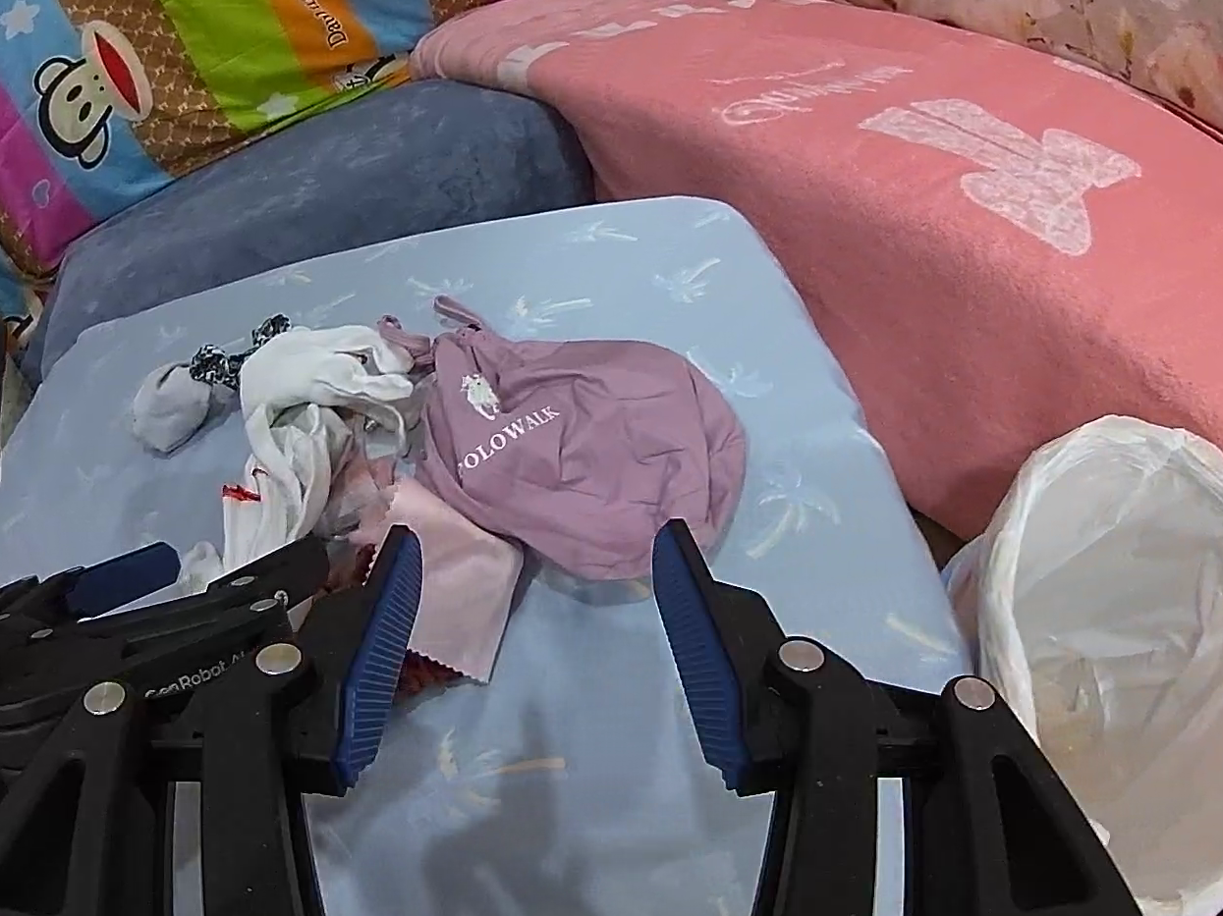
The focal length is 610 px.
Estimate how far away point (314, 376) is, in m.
0.290
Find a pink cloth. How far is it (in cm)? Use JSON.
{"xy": [1015, 250], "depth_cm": 27.8}
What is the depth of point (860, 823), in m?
0.048
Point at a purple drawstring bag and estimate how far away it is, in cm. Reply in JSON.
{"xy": [573, 450], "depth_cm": 24.3}
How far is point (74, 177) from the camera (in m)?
0.691
